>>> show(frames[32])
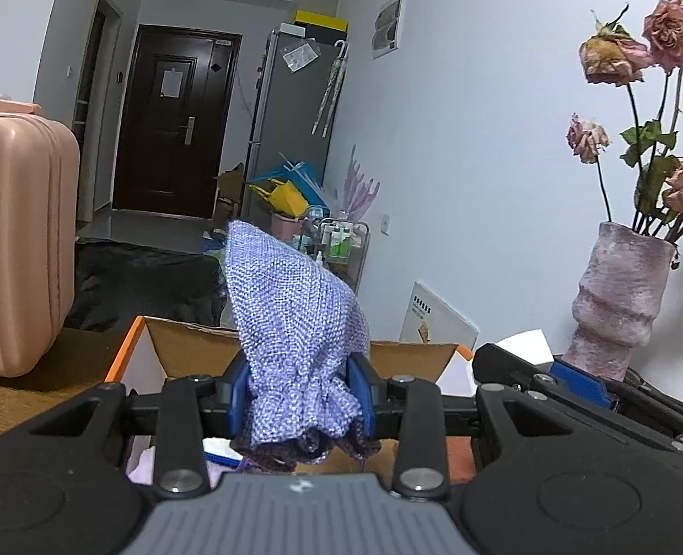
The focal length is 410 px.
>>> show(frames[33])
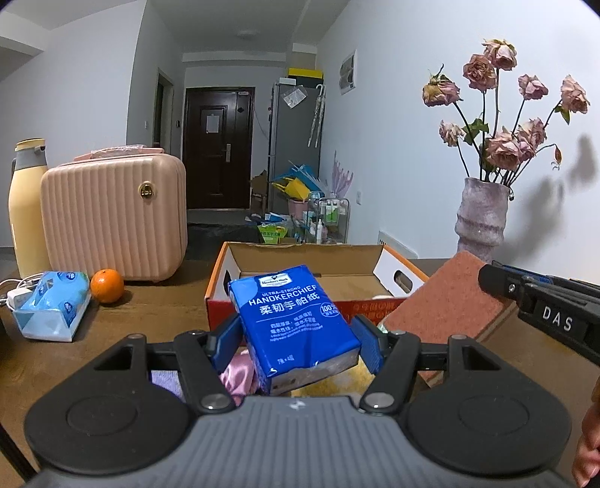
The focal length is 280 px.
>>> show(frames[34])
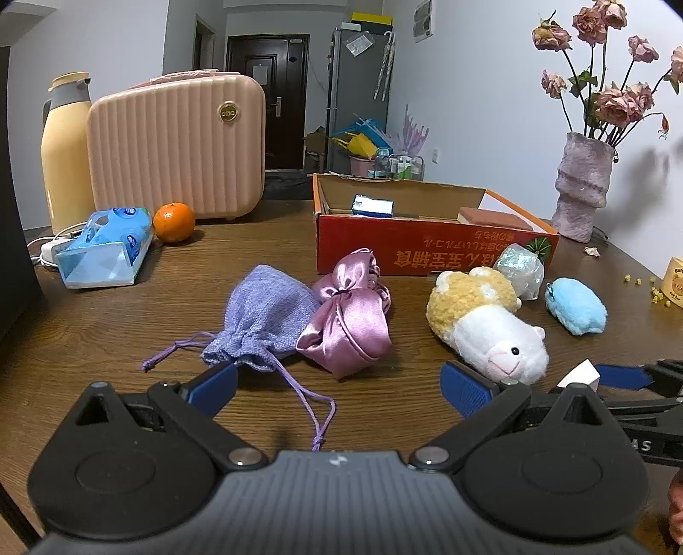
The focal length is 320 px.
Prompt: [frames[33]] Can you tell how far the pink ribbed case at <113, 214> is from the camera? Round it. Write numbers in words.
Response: forty-one centimetres

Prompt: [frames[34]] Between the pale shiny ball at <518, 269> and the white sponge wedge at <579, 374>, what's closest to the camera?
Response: the white sponge wedge

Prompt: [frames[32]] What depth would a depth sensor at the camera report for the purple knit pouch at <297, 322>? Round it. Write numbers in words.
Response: fourteen centimetres

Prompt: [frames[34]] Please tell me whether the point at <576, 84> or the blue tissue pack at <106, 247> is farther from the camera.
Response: the point at <576, 84>

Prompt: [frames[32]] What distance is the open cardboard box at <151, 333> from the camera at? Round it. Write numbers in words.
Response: thirty-four centimetres

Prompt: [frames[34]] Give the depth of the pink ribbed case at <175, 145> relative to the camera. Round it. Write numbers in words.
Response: forty centimetres

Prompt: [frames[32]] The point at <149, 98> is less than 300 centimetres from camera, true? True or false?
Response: false

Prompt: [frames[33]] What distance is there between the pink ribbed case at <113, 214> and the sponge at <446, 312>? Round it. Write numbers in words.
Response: fifty centimetres

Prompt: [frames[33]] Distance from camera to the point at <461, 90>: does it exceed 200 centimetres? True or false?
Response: false

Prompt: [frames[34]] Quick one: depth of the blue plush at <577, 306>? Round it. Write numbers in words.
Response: twenty-seven centimetres

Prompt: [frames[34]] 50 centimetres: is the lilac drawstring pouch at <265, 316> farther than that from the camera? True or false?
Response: false

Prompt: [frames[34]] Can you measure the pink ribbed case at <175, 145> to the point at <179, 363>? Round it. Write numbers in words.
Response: thirty-four centimetres

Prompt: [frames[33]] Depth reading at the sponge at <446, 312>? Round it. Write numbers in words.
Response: nineteen centimetres

